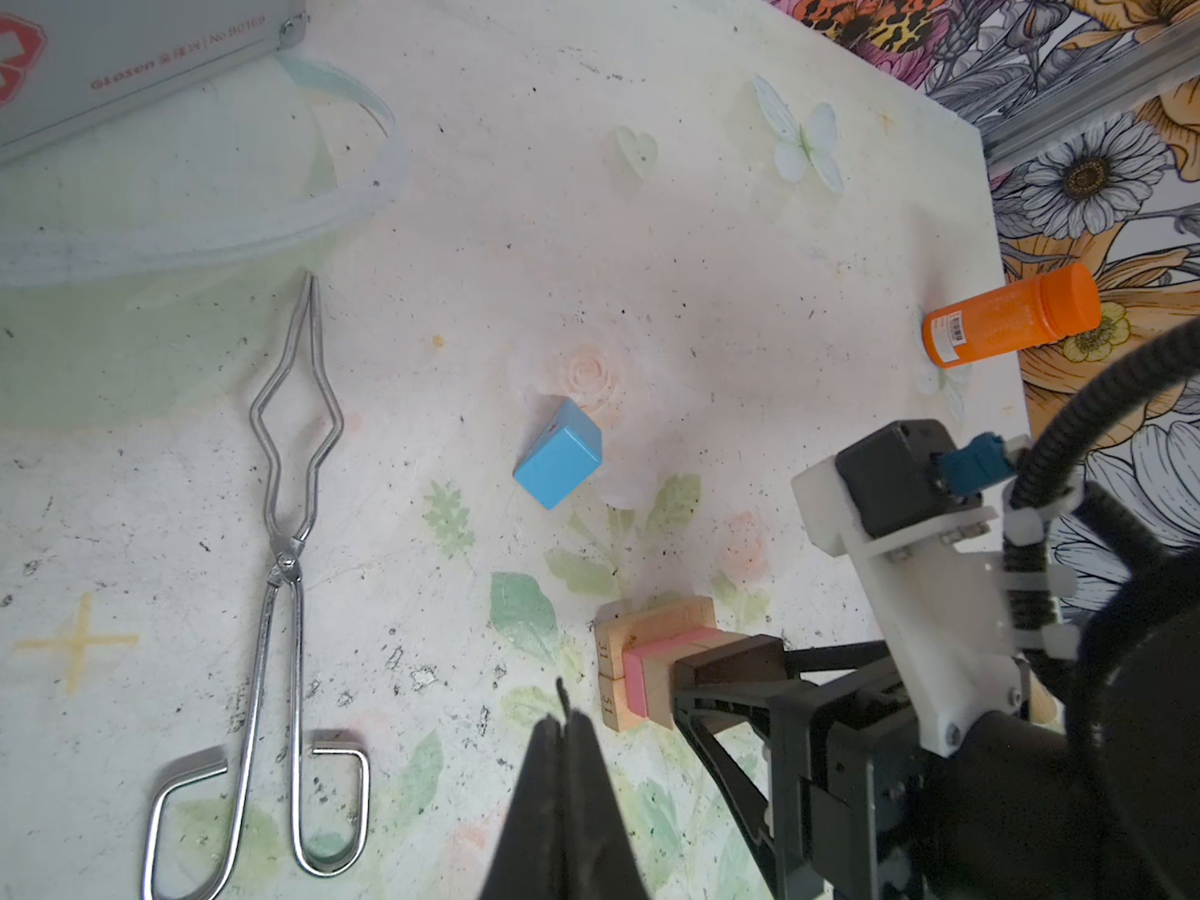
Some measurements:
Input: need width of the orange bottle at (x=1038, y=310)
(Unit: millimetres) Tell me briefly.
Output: Measured across, the orange bottle at (x=1038, y=310) comes to 51 millimetres.
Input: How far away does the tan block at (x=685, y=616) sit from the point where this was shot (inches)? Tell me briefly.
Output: The tan block at (x=685, y=616) sits 11.8 inches from the camera.
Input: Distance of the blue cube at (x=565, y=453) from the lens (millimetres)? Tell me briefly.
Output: From the lens, the blue cube at (x=565, y=453) is about 268 millimetres away.
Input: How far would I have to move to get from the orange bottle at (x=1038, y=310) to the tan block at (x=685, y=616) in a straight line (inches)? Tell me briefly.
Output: distance from the orange bottle at (x=1038, y=310) to the tan block at (x=685, y=616) is roughly 15.0 inches
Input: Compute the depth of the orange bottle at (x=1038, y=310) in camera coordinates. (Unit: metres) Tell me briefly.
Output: The estimated depth of the orange bottle at (x=1038, y=310) from the camera is 0.416 metres.
